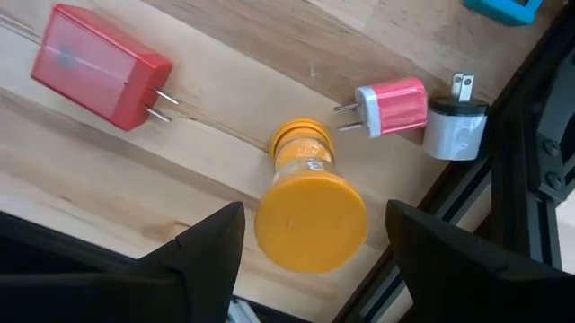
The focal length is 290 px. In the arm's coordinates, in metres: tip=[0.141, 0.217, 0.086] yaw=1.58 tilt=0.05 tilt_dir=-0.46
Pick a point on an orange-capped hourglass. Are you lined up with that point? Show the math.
Orange-capped hourglass: pixel (310, 213)
Where the gripper would land: (321, 210)
Gap right in the picture ≈ -0.005 m
Gap up in the picture ≈ 0.002 m
Picture right, in the arm's axes = (cos(yaw), sin(yaw)) = (cos(1.58), sin(1.58)) = (-0.009, 1.000)
Picture up, in the arm's axes = (-sin(yaw), cos(yaw)) = (-1.000, -0.009)
Move = gap right × picture right + gap up × picture up = -0.005 × (-0.009, 1.000) + 0.002 × (-1.000, -0.009) = (-0.002, -0.005) m
New position = tip + move = (0.141, 0.217) + (-0.002, -0.005) = (0.139, 0.212) m
Distance to move = √((-0.002)² + (-0.005)²) = 0.005 m
Lined up (within 0.02 m)? 0.005 < 0.02, so yes
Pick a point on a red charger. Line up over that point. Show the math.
Red charger: pixel (100, 75)
Where the gripper would land: (321, 210)
Gap right in the picture ≈ -0.118 m
Gap up in the picture ≈ 0.041 m
Picture right, in the arm's axes = (cos(yaw), sin(yaw)) = (cos(1.58), sin(1.58)) = (-0.009, 1.000)
Picture up, in the arm's axes = (-sin(yaw), cos(yaw)) = (-1.000, -0.009)
Move = gap right × picture right + gap up × picture up = -0.118 × (-0.009, 1.000) + 0.041 × (-1.000, -0.009) = (-0.040, -0.118) m
New position = tip + move = (0.141, 0.217) + (-0.040, -0.118) = (0.101, 0.099) m
Distance to move = √((-0.040)² + (-0.118)²) = 0.125 m
Lined up before moving (within 0.02 m)? 0.125 ≥ 0.02, so no
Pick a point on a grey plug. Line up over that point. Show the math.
Grey plug: pixel (455, 131)
Where the gripper would land: (321, 210)
Gap right in the picture ≈ 0.082 m
Gap up in the picture ≈ 0.010 m
Picture right, in the arm's axes = (cos(yaw), sin(yaw)) = (cos(1.58), sin(1.58)) = (-0.009, 1.000)
Picture up, in the arm's axes = (-sin(yaw), cos(yaw)) = (-1.000, -0.009)
Move = gap right × picture right + gap up × picture up = 0.082 × (-0.009, 1.000) + 0.010 × (-1.000, -0.009) = (-0.011, 0.082) m
New position = tip + move = (0.141, 0.217) + (-0.011, 0.082) = (0.130, 0.299) m
Distance to move = √((-0.011)² + 0.082²) = 0.083 m
Lined up before moving (within 0.02 m)? 0.083 ≥ 0.02, so no
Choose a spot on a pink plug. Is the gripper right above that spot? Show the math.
Pink plug: pixel (393, 107)
Where the gripper would land: (321, 210)
Gap right in the picture ≈ 0.043 m
Gap up in the picture ≈ 0.024 m
Picture right, in the arm's axes = (cos(yaw), sin(yaw)) = (cos(1.58), sin(1.58)) = (-0.009, 1.000)
Picture up, in the arm's axes = (-sin(yaw), cos(yaw)) = (-1.000, -0.009)
Move = gap right × picture right + gap up × picture up = 0.043 × (-0.009, 1.000) + 0.024 × (-1.000, -0.009) = (-0.024, 0.043) m
New position = tip + move = (0.141, 0.217) + (-0.024, 0.043) = (0.117, 0.260) m
Distance to move = √((-0.024)² + 0.043²) = 0.049 m
Lined up (within 0.02 m)? 0.049 ≥ 0.02, so no
